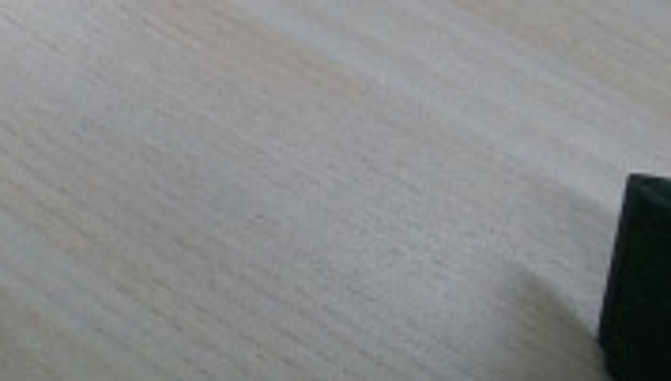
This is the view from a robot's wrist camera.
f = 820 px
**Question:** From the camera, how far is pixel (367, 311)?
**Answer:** 10.5 centimeters

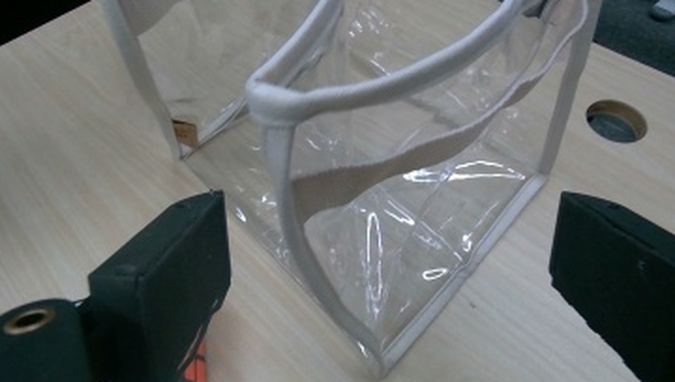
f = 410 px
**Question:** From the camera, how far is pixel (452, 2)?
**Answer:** 44.8 centimeters

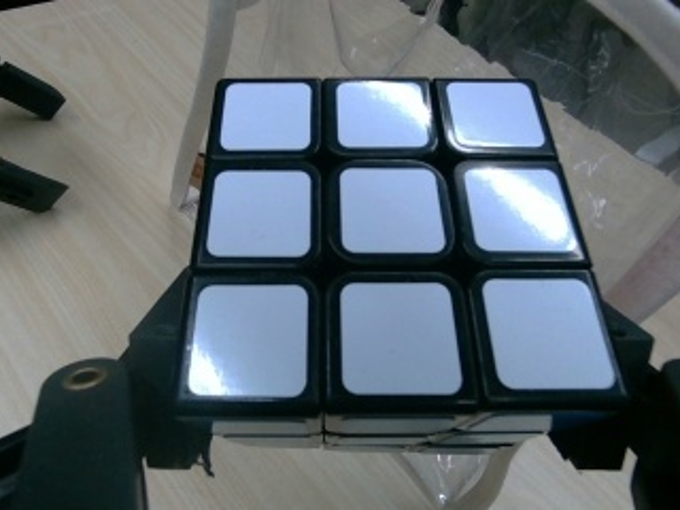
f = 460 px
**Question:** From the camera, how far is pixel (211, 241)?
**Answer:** 7.3 centimeters

